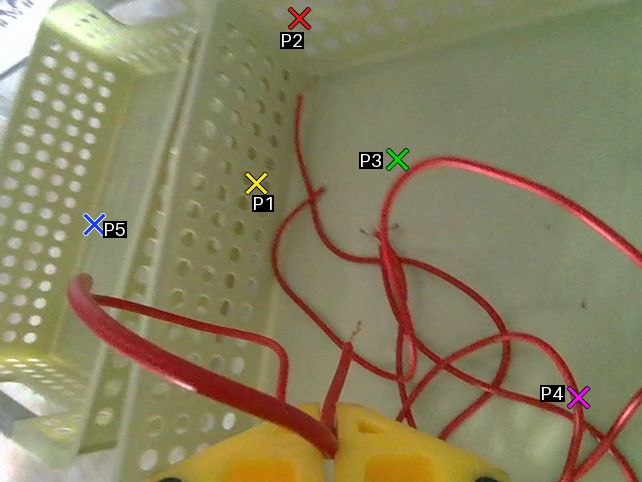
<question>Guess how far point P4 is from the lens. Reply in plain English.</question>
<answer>Around 17.3 centimeters.</answer>
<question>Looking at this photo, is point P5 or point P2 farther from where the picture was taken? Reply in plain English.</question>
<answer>Point P5 sits farther back.</answer>
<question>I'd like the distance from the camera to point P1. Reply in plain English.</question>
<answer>Maybe 26.4 centimeters.</answer>
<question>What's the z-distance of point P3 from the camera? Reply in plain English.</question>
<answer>That's 25.0 centimeters.</answer>
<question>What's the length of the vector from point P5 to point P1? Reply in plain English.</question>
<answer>Roughly 21.1 centimeters.</answer>
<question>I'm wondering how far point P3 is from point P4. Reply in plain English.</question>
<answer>Just about 14.4 centimeters.</answer>
